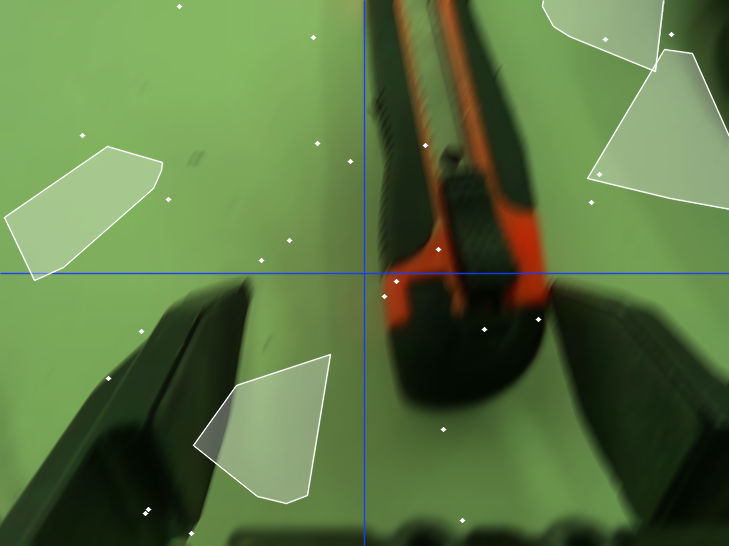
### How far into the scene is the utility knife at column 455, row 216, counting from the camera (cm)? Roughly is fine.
10

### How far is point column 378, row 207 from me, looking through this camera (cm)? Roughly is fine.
12

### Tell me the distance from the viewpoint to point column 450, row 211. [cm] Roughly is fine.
10

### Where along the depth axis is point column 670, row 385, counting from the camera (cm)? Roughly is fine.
6

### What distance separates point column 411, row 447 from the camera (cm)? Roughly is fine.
10

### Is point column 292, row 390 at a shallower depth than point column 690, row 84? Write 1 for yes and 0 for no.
1

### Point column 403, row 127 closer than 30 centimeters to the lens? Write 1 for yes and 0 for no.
1

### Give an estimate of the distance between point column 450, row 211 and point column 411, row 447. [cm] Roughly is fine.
5

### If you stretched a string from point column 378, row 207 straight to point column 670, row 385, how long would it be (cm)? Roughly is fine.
8

